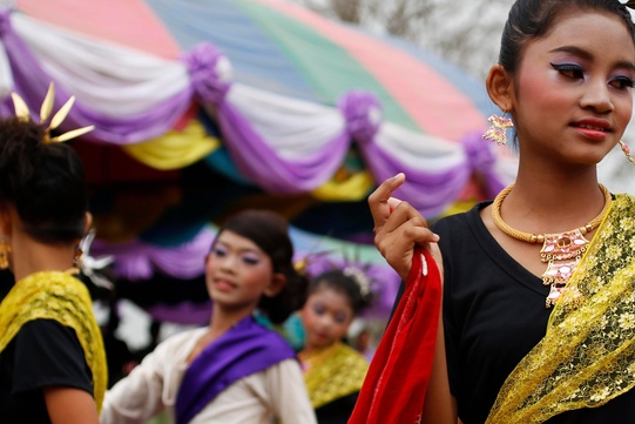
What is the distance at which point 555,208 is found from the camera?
2.28 metres

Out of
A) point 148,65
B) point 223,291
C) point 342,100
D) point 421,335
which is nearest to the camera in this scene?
point 421,335

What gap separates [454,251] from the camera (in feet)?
7.39

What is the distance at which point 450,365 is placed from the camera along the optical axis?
2.16 metres

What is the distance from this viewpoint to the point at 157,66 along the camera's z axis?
7.99m

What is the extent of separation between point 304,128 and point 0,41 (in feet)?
10.2

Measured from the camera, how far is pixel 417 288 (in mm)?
1968

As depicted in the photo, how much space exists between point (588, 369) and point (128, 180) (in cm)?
874

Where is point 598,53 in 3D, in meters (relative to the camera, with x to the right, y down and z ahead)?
(0.57, -0.32, 2.16)

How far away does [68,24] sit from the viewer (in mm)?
7854

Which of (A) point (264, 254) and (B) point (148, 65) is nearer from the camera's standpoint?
(A) point (264, 254)

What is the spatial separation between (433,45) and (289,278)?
2276 cm

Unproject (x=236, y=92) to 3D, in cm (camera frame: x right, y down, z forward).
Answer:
(-64, -95, 867)

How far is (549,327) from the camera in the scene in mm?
2070

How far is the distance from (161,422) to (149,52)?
3.11 meters

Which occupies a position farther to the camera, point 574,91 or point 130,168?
point 130,168

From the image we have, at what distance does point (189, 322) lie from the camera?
13.4m

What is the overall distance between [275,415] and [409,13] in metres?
23.5

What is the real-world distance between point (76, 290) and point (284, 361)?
1.23 m

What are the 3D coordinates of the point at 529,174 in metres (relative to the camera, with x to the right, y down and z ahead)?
(0.46, -0.08, 2.31)

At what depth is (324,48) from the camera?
464 inches

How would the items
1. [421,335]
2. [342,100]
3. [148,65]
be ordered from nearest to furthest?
[421,335]
[148,65]
[342,100]

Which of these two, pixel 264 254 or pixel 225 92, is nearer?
pixel 264 254
